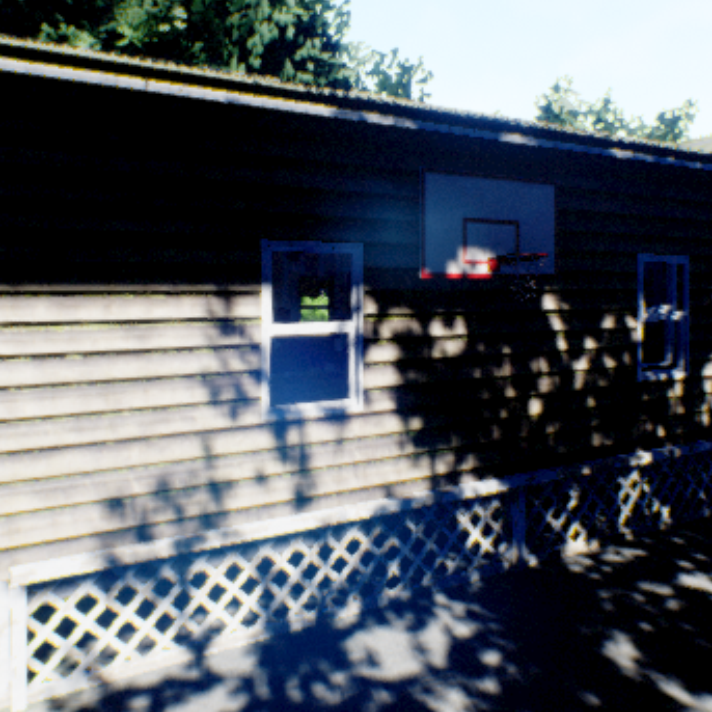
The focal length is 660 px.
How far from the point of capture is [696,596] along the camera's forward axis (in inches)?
275

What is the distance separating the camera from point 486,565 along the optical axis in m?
7.53

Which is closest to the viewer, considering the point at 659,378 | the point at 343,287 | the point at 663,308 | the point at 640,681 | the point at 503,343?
the point at 640,681

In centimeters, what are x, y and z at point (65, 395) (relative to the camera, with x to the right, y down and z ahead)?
(-223, 29, 511)

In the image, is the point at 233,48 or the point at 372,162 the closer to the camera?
the point at 372,162

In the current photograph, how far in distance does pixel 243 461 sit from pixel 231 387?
669 millimetres

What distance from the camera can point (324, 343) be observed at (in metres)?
17.4

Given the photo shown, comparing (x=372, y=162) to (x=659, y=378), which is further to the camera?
(x=659, y=378)

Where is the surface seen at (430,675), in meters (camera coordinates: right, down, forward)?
(0.60, 2.55, 5.60)

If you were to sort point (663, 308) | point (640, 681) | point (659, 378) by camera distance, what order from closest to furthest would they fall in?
point (640, 681)
point (659, 378)
point (663, 308)

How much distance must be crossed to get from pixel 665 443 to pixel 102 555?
6917mm

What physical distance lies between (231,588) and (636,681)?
339 centimetres

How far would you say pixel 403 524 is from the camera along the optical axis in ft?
22.6

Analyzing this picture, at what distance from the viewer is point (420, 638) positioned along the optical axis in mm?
6179

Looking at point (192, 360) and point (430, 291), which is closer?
point (192, 360)

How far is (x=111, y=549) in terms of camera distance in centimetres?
537

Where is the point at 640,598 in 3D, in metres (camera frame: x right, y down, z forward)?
(2.86, 2.41, 6.94)

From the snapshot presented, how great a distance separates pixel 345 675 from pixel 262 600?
1.57 m

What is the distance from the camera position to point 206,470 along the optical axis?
18.8ft

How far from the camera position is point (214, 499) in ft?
19.0

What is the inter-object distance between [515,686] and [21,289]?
4.87 m

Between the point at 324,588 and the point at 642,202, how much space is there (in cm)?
596

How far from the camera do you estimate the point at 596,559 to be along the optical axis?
312 inches
